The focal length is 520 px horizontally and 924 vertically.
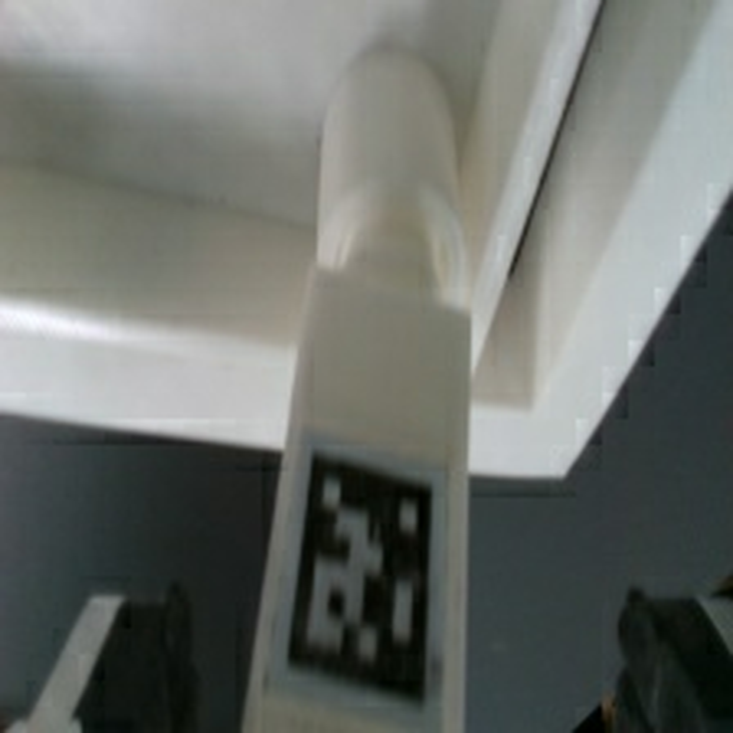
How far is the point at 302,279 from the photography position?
134 mm

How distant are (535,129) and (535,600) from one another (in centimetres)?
19.8

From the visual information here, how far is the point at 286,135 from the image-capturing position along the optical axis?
128 mm

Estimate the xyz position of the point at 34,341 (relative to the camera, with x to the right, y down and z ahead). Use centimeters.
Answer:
(-8.0, -0.3, 12.4)

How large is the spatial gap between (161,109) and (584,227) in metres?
0.100

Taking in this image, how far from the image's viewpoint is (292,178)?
0.439 feet

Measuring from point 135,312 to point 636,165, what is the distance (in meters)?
0.110

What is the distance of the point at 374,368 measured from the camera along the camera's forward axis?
0.090m

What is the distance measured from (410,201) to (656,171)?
49 millimetres

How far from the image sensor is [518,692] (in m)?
0.326

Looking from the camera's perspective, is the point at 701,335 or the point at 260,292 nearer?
the point at 260,292

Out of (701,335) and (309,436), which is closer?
(309,436)

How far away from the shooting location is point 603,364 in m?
0.132

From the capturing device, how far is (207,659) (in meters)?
0.290

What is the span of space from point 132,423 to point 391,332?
83 millimetres

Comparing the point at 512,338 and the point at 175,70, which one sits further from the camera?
the point at 512,338

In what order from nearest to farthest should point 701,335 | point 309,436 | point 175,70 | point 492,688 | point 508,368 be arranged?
1. point 309,436
2. point 175,70
3. point 508,368
4. point 701,335
5. point 492,688

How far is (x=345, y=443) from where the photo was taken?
0.283ft

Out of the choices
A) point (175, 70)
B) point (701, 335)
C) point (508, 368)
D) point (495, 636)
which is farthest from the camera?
point (495, 636)

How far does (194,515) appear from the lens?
0.714 feet

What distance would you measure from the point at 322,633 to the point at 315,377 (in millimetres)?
24

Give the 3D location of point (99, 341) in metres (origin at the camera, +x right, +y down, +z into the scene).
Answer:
(-0.065, -0.003, 0.124)

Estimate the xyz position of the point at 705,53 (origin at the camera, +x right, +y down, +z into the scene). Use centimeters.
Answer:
(5.9, -3.0, 9.1)
